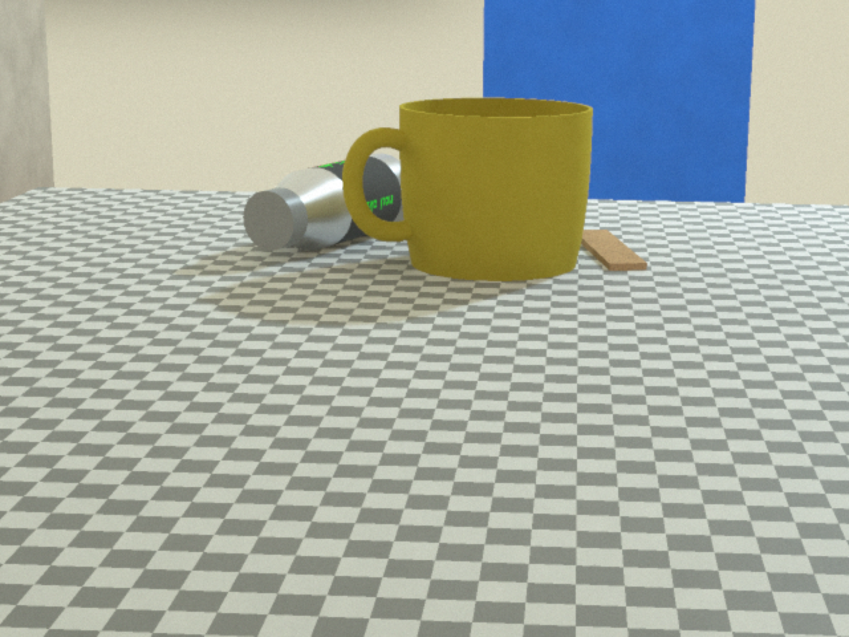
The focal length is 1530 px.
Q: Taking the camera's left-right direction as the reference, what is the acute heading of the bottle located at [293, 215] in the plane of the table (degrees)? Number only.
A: 62
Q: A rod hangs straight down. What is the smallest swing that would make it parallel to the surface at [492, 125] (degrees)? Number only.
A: 0
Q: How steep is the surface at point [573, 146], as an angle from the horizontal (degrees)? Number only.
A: 89
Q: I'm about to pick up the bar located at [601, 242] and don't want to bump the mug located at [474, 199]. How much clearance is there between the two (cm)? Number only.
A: 1.3
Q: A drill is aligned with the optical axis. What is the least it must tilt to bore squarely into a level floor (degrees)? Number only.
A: 76
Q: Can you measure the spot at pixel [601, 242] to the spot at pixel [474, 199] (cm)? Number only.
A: 11.7
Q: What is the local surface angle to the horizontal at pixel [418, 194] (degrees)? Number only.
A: 86
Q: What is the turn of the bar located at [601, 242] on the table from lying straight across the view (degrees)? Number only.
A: 84
